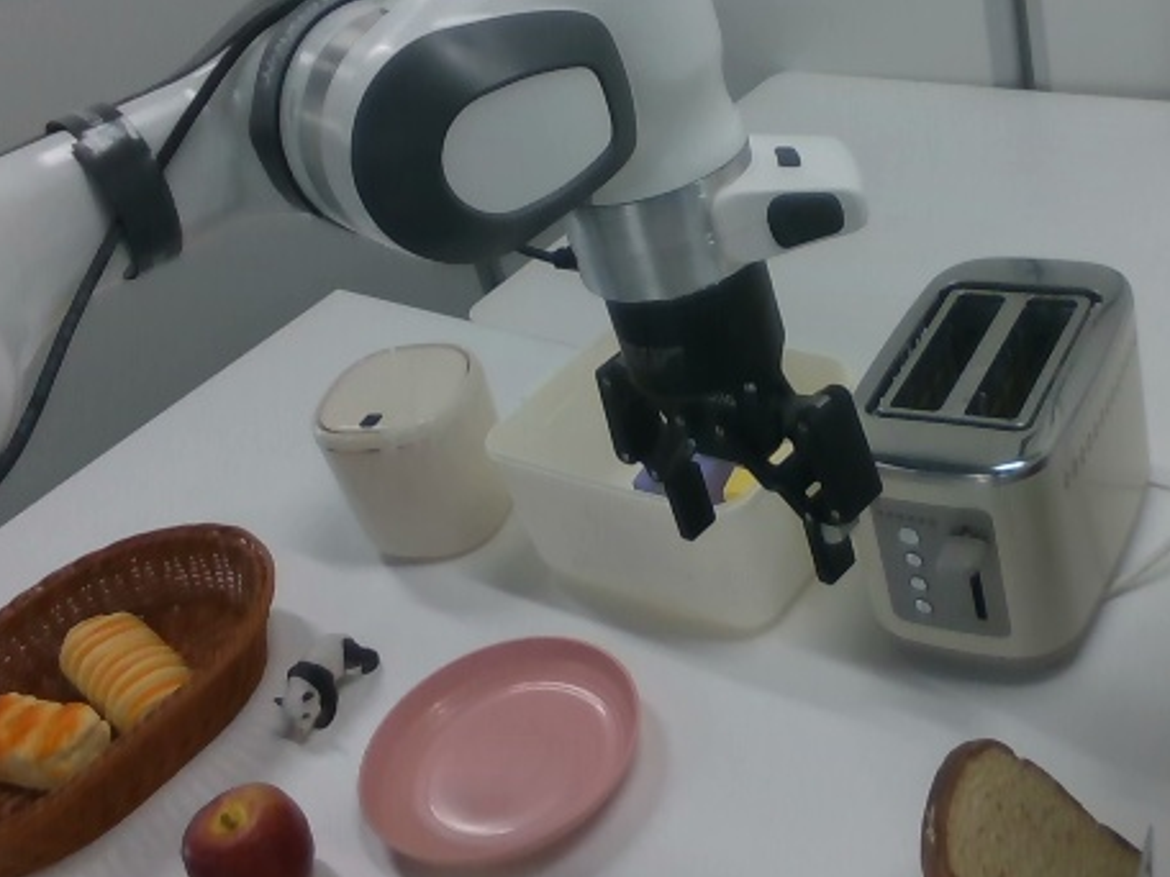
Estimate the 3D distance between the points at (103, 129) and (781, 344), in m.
0.294
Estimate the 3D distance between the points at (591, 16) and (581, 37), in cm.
1.3
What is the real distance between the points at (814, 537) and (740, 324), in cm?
11.4
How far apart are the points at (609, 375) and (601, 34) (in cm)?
21.6
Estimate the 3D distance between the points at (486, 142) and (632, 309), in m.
0.143
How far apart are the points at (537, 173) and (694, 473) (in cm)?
25.7
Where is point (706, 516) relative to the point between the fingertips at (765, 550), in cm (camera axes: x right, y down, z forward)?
-3.0, -1.4, 2.8
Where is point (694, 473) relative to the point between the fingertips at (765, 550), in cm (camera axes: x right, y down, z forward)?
-3.6, -3.7, 1.5
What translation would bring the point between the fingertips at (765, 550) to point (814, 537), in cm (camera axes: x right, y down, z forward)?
2.1, -1.2, -5.1
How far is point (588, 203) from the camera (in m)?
0.638
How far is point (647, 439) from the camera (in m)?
0.788
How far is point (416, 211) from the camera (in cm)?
56.0
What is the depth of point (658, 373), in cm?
68.6
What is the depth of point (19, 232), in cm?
56.4
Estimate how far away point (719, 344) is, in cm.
67.4
